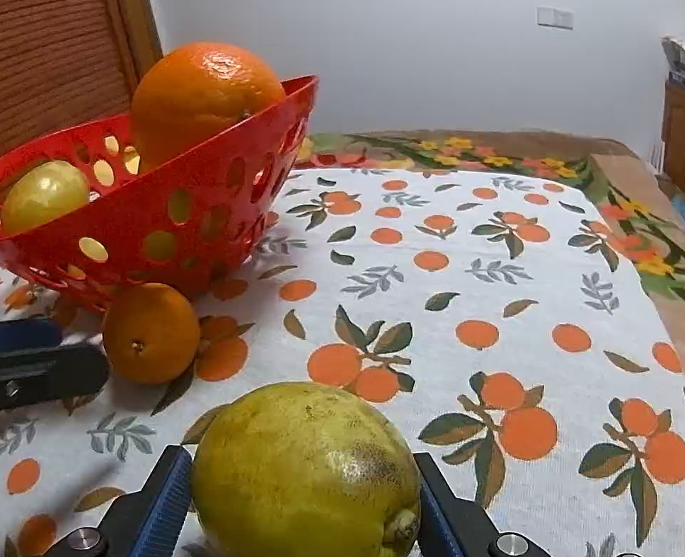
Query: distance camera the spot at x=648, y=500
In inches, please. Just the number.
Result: 4.7
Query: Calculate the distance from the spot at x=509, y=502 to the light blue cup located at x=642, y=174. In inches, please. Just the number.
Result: not in frame
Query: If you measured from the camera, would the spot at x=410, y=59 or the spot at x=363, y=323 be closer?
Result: spot at x=363, y=323
